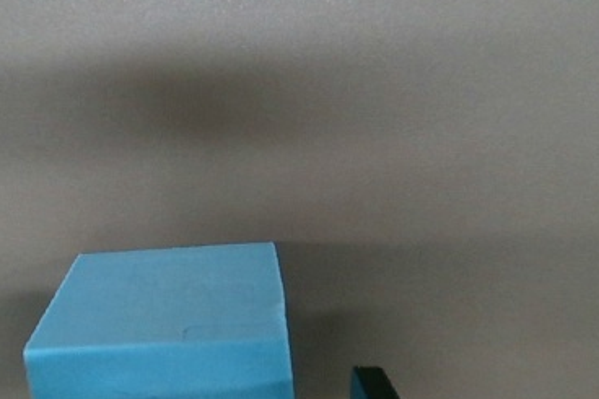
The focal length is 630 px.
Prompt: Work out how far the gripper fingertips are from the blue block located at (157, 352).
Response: 0.030 meters.

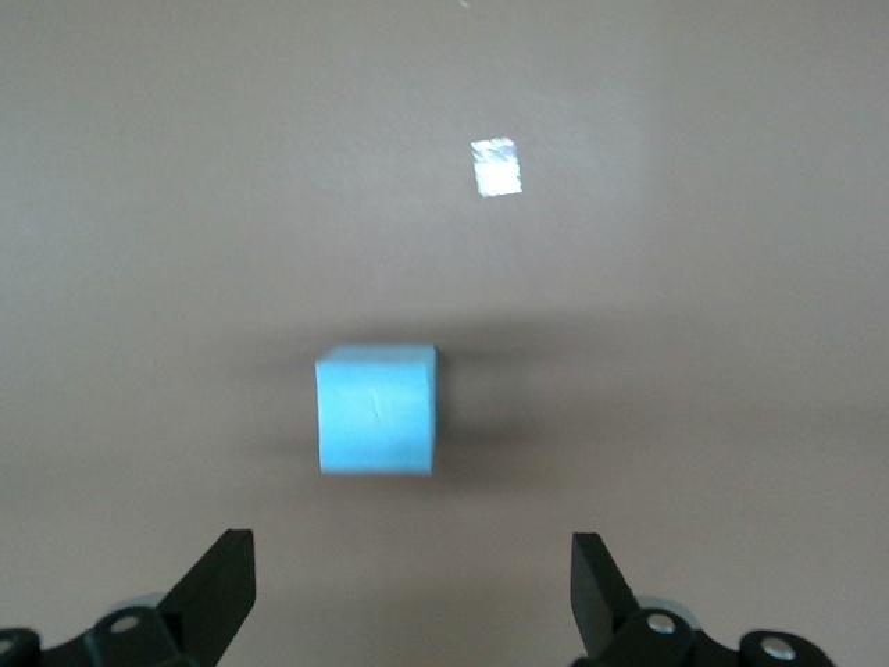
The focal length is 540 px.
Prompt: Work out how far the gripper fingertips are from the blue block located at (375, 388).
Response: 0.122 meters.

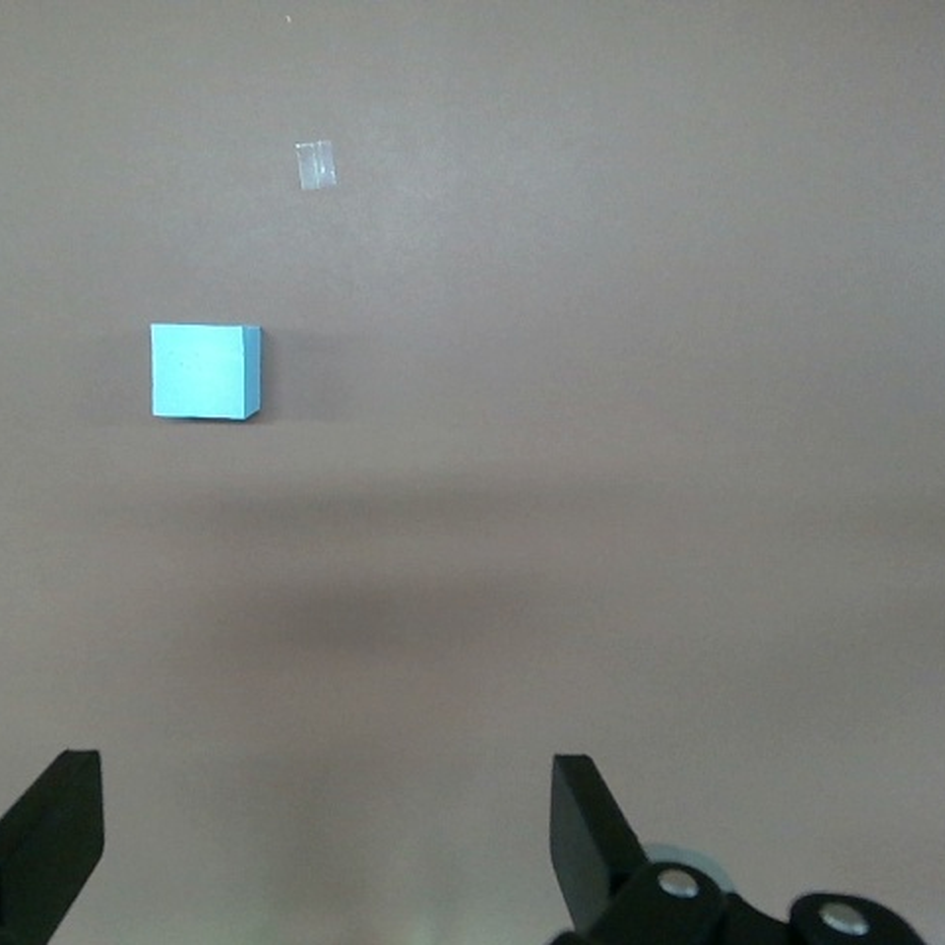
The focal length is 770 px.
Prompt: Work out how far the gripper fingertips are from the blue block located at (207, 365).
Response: 0.381 meters.

